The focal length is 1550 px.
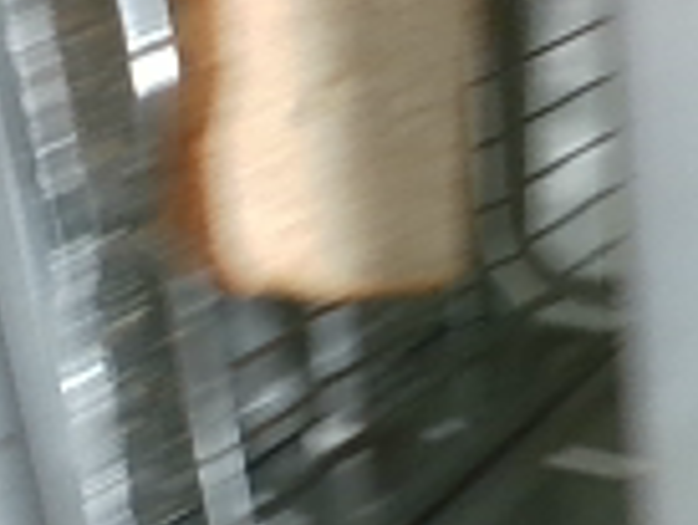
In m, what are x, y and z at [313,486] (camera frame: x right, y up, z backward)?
(-0.010, -0.063, -0.439)

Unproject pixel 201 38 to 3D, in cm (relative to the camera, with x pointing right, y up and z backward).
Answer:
(-2.8, 4.3, -30.1)

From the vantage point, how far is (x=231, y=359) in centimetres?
43.7

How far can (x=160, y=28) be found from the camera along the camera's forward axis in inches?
11.92

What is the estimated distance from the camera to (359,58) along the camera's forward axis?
1.109ft

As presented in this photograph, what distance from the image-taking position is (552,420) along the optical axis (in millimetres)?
459

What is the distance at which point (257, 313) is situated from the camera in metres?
0.444

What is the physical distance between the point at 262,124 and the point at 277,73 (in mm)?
11

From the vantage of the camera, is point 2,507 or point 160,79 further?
point 2,507

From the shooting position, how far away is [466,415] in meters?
0.470

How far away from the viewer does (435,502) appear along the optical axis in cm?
42.3

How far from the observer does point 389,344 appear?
482 mm

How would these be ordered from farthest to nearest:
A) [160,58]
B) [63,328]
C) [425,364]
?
[425,364]
[63,328]
[160,58]

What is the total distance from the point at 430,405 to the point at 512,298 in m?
0.059

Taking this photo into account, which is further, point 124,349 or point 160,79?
point 124,349

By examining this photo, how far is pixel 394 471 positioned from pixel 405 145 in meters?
0.123

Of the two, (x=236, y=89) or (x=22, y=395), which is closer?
(x=236, y=89)

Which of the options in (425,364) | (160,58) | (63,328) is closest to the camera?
(160,58)

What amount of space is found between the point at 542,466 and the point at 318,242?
13.5 cm

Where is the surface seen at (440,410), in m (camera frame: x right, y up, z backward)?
(0.028, -0.045, -0.475)

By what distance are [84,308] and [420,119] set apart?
89 mm

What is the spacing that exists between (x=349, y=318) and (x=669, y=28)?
215mm

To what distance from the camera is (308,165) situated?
0.327 metres
